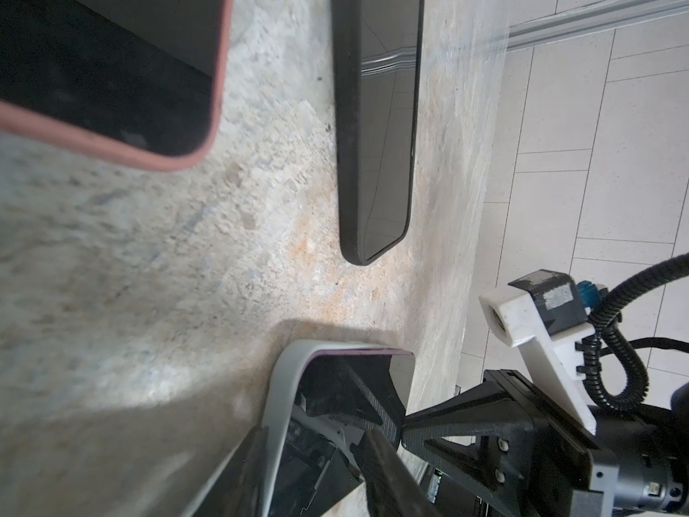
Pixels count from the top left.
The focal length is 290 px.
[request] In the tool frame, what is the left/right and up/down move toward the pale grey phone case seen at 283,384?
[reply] Left by 1.1cm / up by 0.8cm.
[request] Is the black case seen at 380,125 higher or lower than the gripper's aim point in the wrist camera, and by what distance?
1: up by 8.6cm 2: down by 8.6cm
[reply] 1
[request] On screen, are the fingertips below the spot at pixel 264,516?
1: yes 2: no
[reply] 2
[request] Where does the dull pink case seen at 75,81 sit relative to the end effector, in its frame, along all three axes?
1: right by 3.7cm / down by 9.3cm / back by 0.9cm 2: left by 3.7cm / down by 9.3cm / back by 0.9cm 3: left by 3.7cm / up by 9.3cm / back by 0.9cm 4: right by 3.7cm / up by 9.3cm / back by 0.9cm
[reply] 3
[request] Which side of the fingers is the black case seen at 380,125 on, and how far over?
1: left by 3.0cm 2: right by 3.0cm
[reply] 2
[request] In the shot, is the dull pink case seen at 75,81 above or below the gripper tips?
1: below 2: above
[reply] 2
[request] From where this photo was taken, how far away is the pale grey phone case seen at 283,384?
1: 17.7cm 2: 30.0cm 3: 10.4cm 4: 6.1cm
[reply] 3
